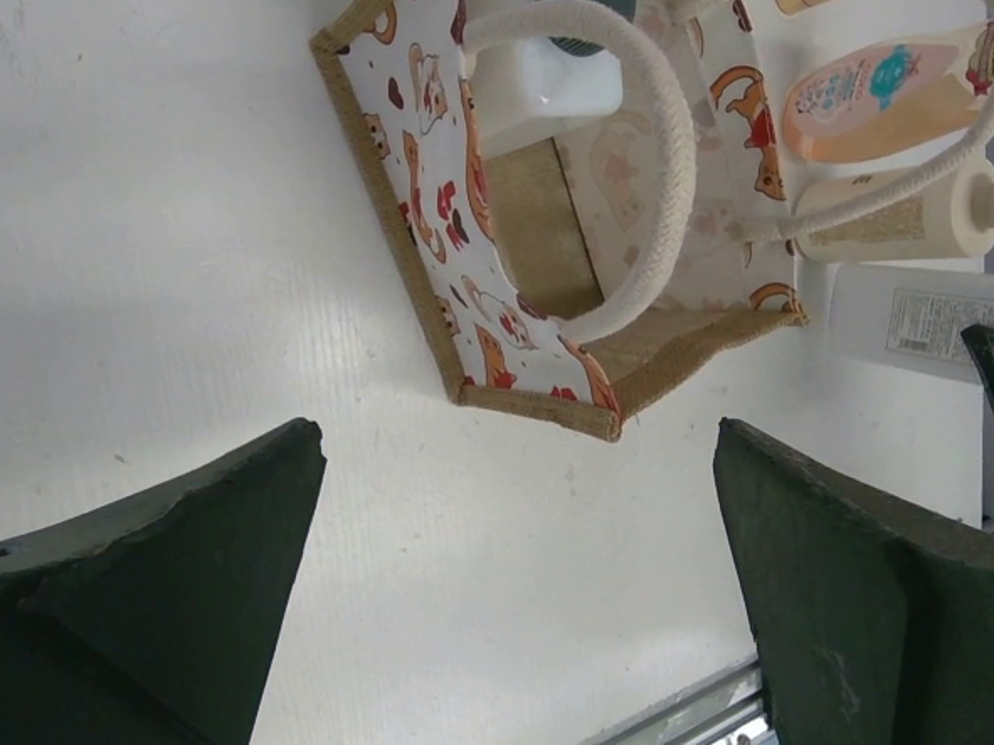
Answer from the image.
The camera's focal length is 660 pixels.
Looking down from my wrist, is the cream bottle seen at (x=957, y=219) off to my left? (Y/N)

N

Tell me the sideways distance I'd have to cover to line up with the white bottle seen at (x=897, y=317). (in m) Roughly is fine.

Right 0.28 m

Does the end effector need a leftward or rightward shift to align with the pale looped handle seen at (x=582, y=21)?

Right

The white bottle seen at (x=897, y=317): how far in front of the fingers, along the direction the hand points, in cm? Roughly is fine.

25 cm

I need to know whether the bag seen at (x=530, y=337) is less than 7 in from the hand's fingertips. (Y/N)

Y

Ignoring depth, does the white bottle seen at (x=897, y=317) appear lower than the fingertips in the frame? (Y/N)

N

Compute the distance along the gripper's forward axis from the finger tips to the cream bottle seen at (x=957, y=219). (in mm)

268 mm

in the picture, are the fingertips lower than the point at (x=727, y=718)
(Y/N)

N

